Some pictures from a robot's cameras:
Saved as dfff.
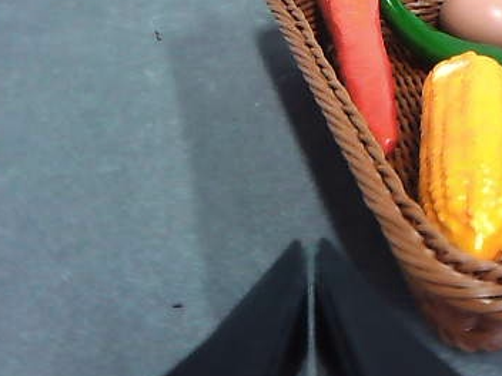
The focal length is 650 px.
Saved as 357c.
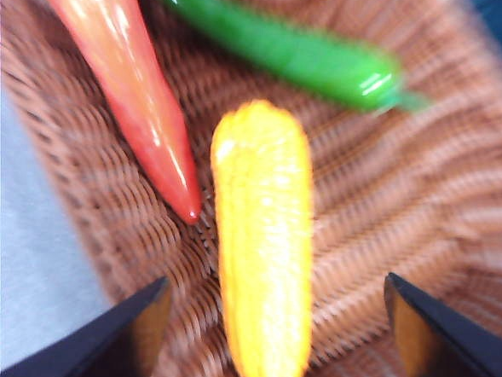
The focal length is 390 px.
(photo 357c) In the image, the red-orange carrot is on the left.
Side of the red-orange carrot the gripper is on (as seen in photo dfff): left
